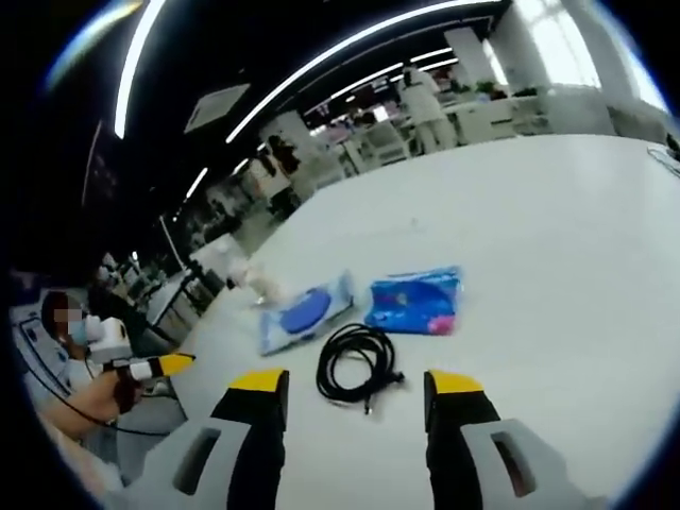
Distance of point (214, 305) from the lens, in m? About 0.708 m
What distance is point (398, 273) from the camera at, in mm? About 379 mm
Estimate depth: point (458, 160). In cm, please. About 65.5 cm
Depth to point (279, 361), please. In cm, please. About 34.5 cm
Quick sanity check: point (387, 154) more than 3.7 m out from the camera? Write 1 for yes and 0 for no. 0
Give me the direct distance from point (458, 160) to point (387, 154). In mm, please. About 2064 mm
